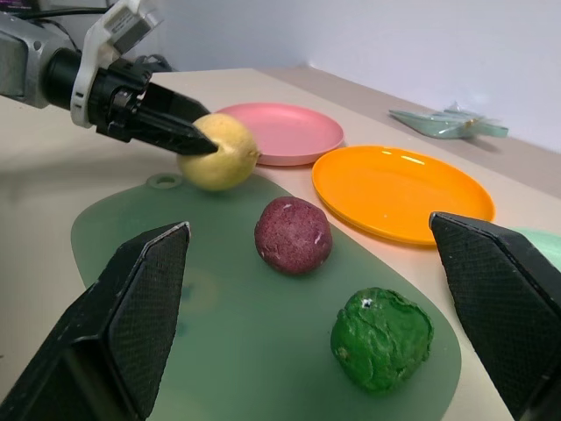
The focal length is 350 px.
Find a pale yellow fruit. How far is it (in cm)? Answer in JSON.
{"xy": [221, 170], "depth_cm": 31.0}
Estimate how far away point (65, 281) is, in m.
0.25
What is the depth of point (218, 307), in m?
0.24
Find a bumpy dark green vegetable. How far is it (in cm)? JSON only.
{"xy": [382, 333], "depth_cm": 18.6}
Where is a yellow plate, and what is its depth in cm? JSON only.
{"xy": [387, 190], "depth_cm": 40.3}
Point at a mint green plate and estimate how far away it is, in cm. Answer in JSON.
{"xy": [250, 303], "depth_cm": 24.9}
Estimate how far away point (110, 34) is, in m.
0.26
